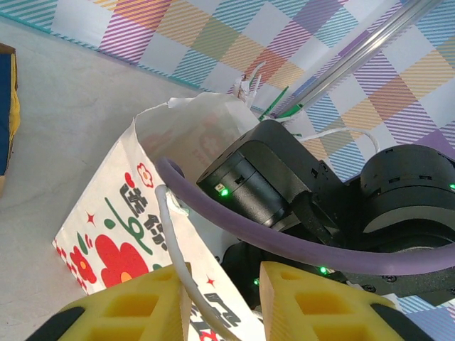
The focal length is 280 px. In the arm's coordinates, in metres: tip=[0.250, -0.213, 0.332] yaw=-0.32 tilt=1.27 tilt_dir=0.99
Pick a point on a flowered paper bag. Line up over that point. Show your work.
Flowered paper bag: at (107, 235)
Where the gripper would land: below the image
Gap right in the image: about -0.003 m
Gap up in the image: about 0.079 m
Image right, in the arm's axes = (cos(yaw), sin(yaw)) = (cos(-0.32), sin(-0.32)) = (0.949, -0.315)
Image up, in the arm's axes = (-sin(yaw), cos(yaw)) = (0.315, 0.949)
Move = gap right * image right + gap up * image up = -0.003 * (0.949, -0.315) + 0.079 * (0.315, 0.949) = (0.022, 0.076) m
New position = tip + move = (0.250, -0.213) + (0.022, 0.076) = (0.272, -0.137) m
Length of the move = sqrt(0.022^2 + 0.076^2) = 0.079 m
Lined up to begin with (within 0.02 m)? 0.079 >= 0.02, so no
